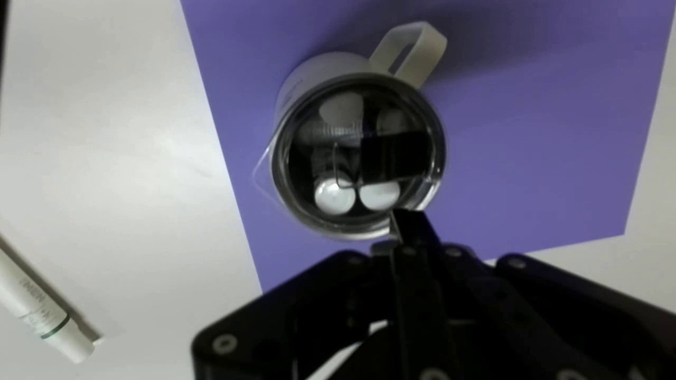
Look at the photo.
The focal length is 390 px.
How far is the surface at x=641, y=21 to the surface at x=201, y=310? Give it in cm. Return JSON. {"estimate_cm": 40.0}
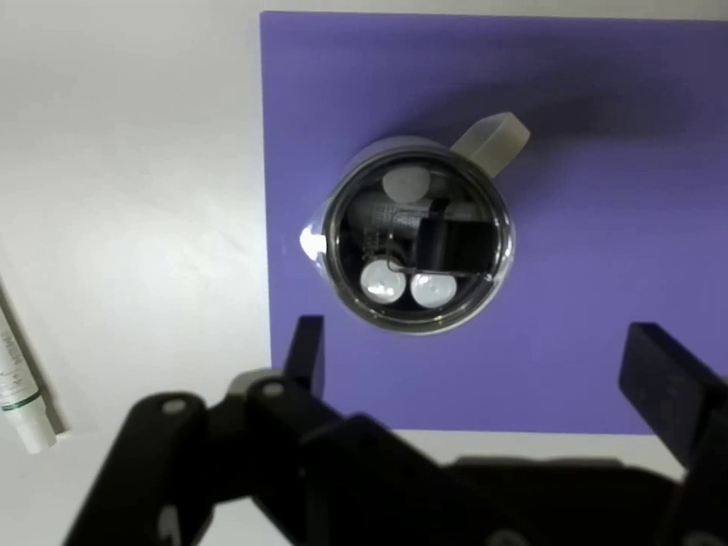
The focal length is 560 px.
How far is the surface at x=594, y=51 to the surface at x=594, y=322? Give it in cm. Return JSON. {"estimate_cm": 16.4}
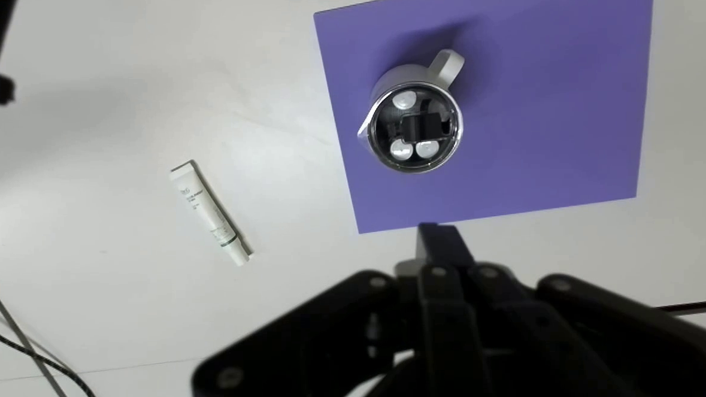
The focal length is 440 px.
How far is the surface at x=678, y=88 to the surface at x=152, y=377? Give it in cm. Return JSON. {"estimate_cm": 79.3}
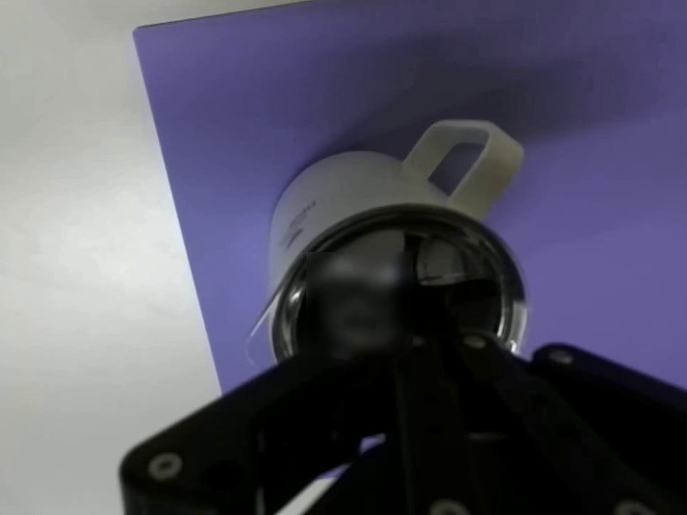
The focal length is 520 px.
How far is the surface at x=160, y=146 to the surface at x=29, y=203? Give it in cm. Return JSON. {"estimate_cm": 6.7}
